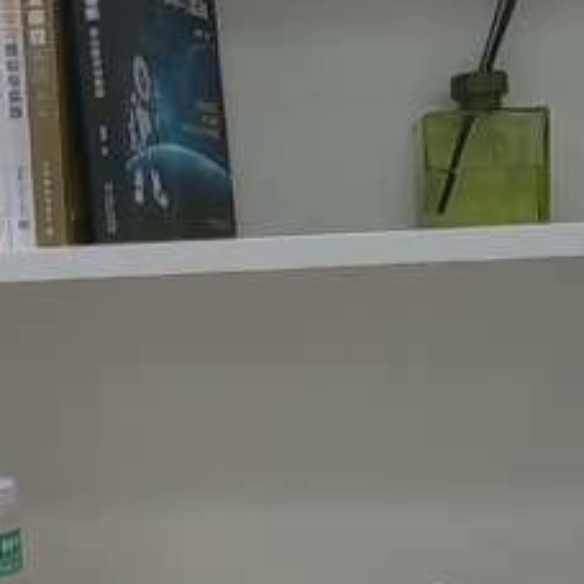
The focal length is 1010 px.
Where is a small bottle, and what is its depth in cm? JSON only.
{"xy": [485, 152], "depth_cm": 74.5}
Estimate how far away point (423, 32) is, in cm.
77.0
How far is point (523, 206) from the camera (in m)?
0.744
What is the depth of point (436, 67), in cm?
77.2
